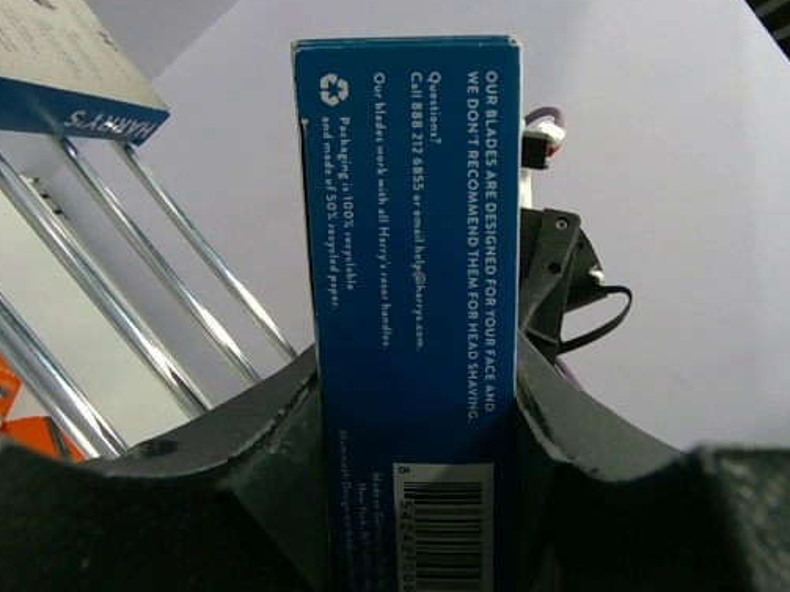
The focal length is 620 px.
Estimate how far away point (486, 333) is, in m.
0.101
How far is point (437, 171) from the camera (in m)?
0.096
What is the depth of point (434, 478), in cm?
10.8
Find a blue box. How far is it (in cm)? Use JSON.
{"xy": [410, 120], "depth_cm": 9.4}
